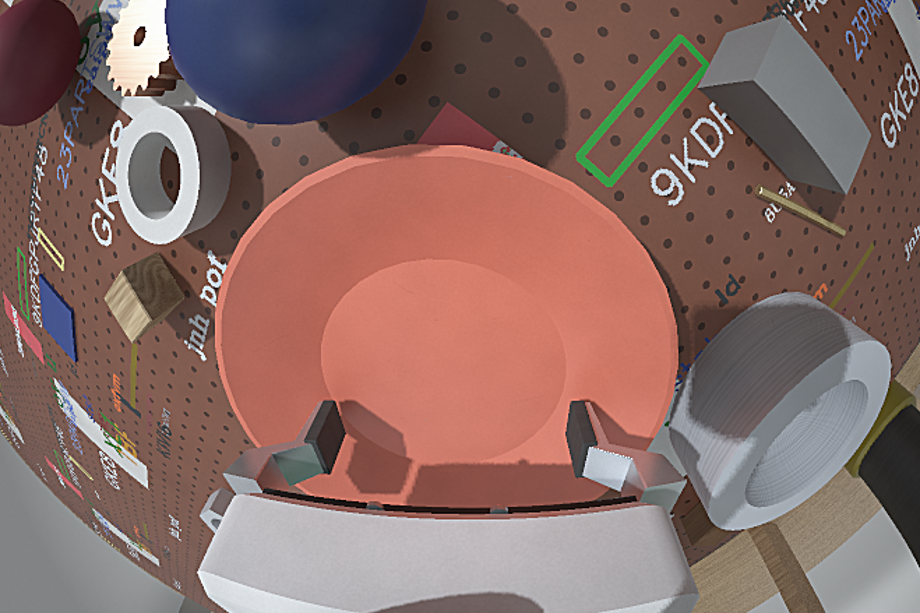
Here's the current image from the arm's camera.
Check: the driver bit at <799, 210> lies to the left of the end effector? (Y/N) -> N
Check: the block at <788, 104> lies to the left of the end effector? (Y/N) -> N
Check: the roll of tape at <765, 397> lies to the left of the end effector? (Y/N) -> N
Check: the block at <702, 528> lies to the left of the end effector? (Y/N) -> N
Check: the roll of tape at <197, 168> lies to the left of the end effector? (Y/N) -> Y
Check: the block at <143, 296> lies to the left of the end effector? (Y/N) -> Y
